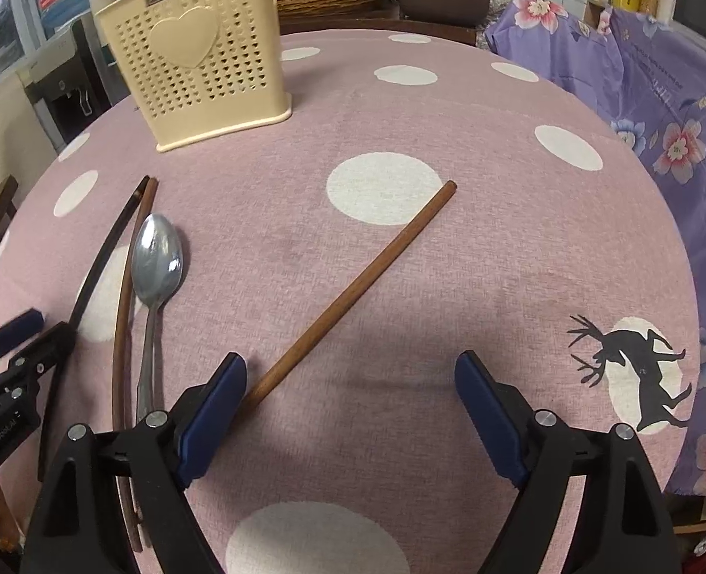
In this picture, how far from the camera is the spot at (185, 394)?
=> Approximately 0.08 m.
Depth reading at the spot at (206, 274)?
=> Approximately 0.15 m.
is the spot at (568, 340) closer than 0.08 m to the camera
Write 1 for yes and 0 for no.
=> 0
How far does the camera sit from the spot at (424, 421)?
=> Approximately 0.11 m.
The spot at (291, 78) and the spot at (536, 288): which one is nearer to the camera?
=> The spot at (536, 288).
